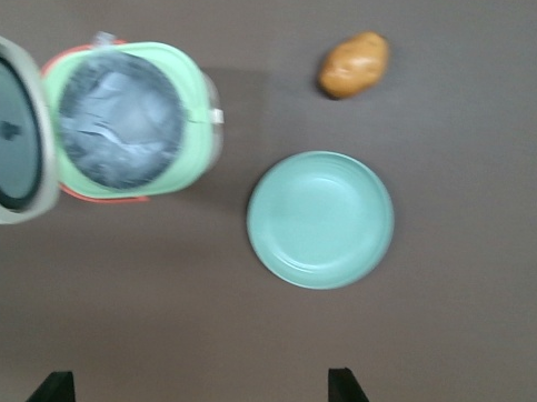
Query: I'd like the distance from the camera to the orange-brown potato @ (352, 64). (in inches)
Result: Its depth is about 20.8 in.
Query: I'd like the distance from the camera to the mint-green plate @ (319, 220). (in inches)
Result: Its depth is about 24.4 in.
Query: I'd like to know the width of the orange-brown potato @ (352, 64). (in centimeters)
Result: That'd be about 6.5 cm.
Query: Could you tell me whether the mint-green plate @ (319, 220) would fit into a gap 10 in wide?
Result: yes
